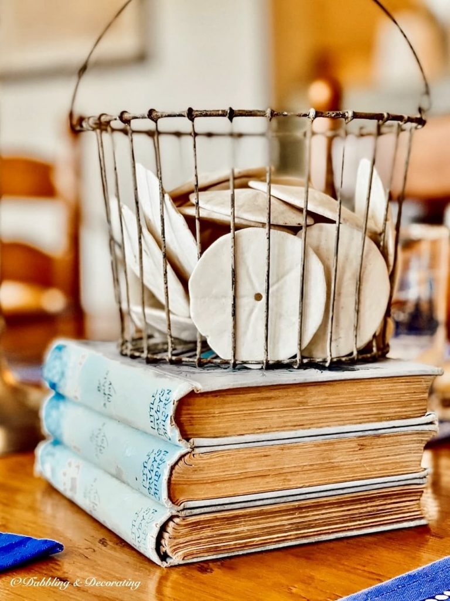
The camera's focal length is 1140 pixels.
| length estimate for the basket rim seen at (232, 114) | 170 mm |
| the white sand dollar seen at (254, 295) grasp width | 68 mm |
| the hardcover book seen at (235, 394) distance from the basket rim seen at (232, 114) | 132 mm |
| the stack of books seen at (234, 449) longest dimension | 185 mm |
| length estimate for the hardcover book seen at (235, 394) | 184 mm |
